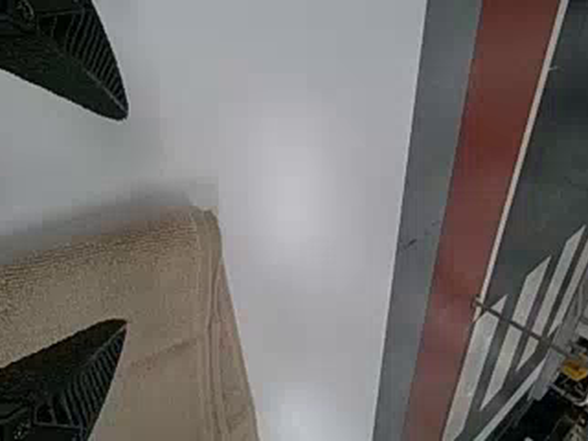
The spot at (484, 26) is how far from the camera, in m? 1.87 m
in the picture how much farther away the spot at (570, 162) is than the spot at (287, 22)
I need it in m. 3.24 m
How far into the scene is the spot at (552, 339), counting from the camera, in m? 6.14 m
